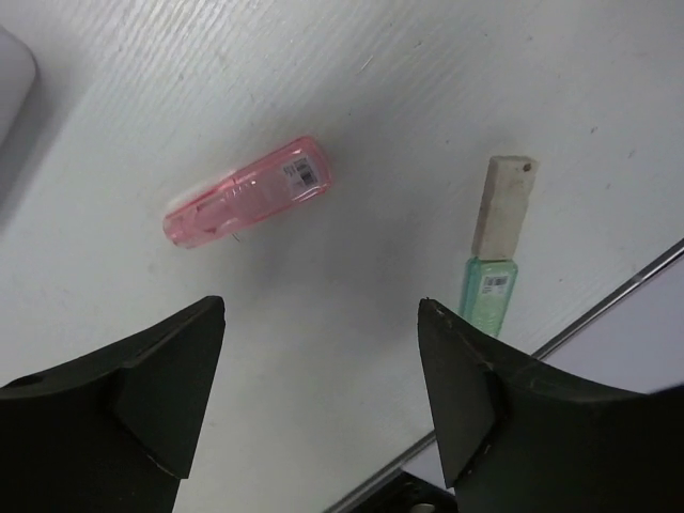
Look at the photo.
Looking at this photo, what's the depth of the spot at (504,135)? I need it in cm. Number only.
20.5

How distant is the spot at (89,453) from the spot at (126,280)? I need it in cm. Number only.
16.8

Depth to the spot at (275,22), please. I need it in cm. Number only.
17.2

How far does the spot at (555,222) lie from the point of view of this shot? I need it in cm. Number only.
23.2

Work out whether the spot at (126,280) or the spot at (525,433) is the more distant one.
spot at (126,280)

